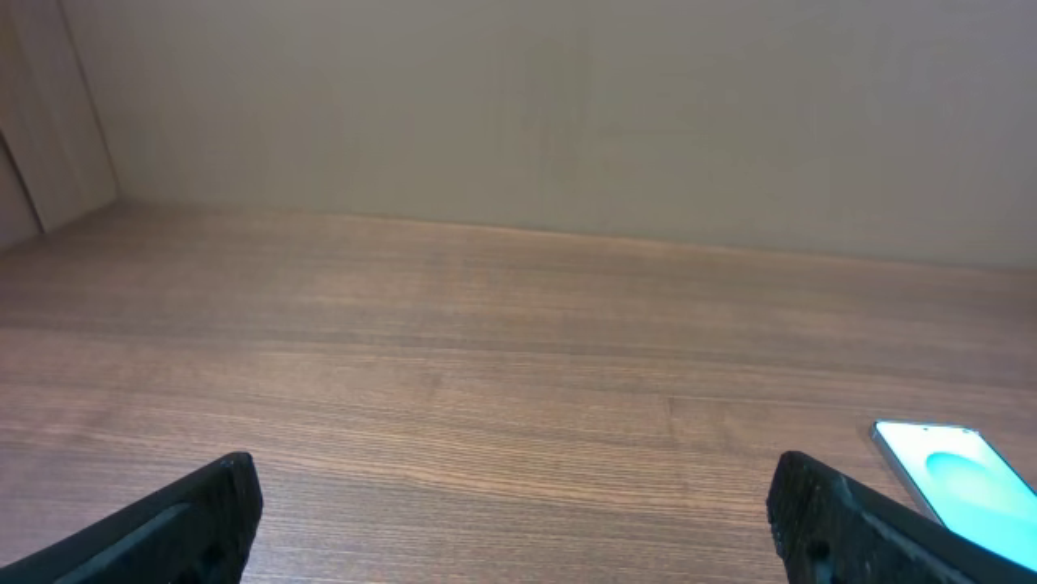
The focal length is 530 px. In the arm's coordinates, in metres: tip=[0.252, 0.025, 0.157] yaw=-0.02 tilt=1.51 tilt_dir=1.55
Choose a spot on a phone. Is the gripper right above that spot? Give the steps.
Phone: pixel (966, 487)
Spot straight below the gripper: below the picture
Error right in the picture ≈ 0.279 m
Error up in the picture ≈ 0.150 m
Picture right, in the arm's axes = (cos(yaw), sin(yaw)) = (cos(-0.02), sin(-0.02)) = (1.000, -0.020)
Picture up, in the arm's axes = (-sin(yaw), cos(yaw)) = (0.020, 1.000)
Move = error right · picture right + error up · picture up = 0.279 · (1.000, -0.020) + 0.150 · (0.020, 1.000) = (0.282, 0.144) m
New position = tip + move = (0.252, 0.025) + (0.282, 0.144) = (0.534, 0.169) m
Length of the move = √(0.282² + 0.144²) = 0.317 m
Lined up (within 0.02 m)? 0.317 ≥ 0.02, so no
